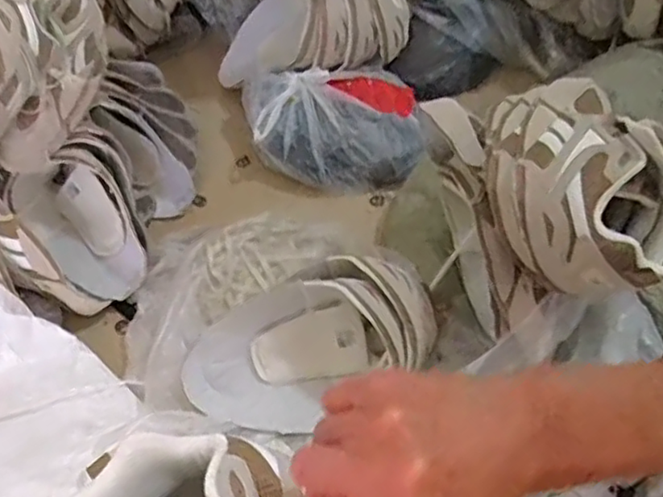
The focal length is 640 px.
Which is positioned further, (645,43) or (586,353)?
(645,43)

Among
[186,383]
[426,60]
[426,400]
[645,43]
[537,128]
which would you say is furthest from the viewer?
[426,60]

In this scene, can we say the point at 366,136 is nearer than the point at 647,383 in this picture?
No

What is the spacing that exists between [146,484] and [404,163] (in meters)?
0.667

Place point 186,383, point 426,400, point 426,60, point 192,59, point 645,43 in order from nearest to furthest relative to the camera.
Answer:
point 426,400
point 186,383
point 645,43
point 426,60
point 192,59

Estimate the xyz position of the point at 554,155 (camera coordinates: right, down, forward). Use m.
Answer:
(0.205, -0.086, 0.603)

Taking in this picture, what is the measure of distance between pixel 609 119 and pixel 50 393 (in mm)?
663

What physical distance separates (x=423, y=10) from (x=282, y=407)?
65.4cm

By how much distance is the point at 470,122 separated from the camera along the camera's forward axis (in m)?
0.673

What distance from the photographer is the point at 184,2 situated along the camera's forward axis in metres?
1.142

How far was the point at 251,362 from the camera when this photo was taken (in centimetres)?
73.9

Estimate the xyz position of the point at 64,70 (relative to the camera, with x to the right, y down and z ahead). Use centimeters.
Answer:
(-32.0, -21.3, 76.6)

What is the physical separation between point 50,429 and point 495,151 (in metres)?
0.550

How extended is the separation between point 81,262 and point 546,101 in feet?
2.045

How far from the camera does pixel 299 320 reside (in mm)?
740

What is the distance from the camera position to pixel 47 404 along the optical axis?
710 mm

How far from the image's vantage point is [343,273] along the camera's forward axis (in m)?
0.704

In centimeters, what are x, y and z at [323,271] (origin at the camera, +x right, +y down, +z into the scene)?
(-0.9, 2.6, 71.0)

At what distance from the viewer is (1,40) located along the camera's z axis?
63.9 cm

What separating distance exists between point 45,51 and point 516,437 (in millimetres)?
640

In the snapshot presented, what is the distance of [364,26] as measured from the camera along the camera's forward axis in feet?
3.179

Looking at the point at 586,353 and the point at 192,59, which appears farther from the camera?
the point at 192,59

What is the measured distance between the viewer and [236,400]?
2.417ft
